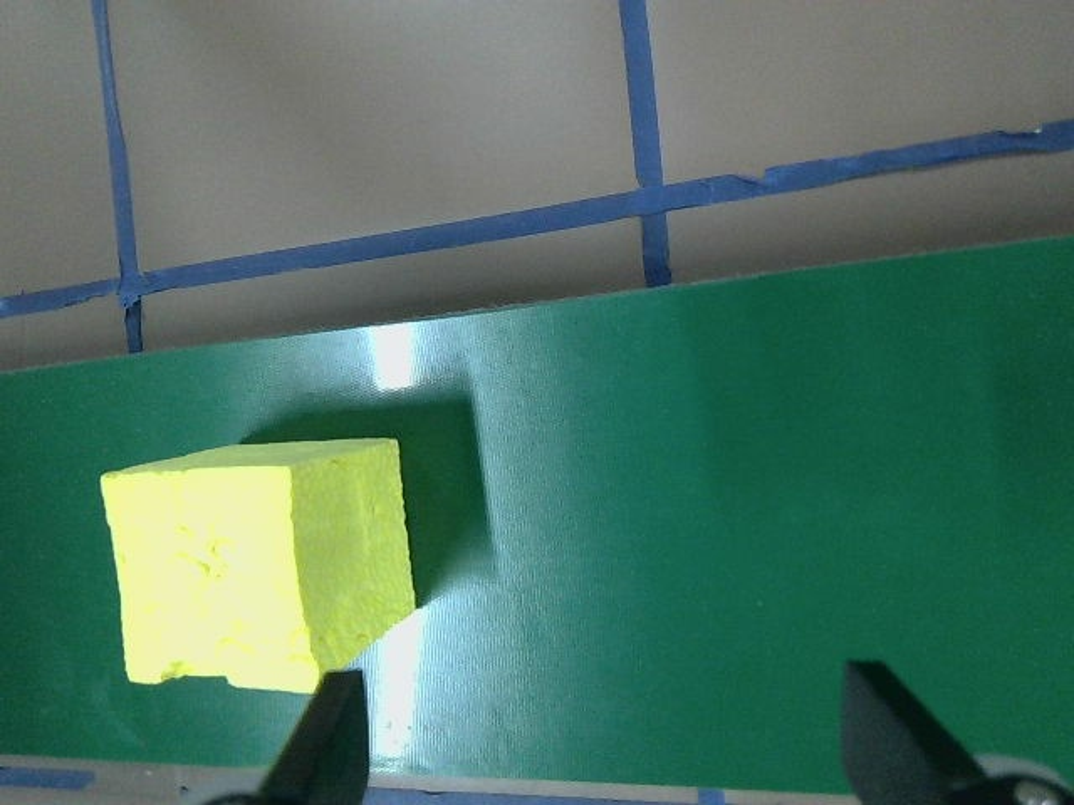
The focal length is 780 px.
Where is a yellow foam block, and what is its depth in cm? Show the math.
Pixel: (262, 557)
Endpoints: (119, 585), (409, 554)
Apparent span = sqrt((409 - 119)**2 + (585 - 554)**2) = 292 px
True span ~ 8.3 cm
Distance = focal length * true span / apparent span = 780 * 8.3 / 292 = 22.2 cm
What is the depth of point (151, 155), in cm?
35.5
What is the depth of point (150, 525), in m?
0.22
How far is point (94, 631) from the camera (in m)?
0.29
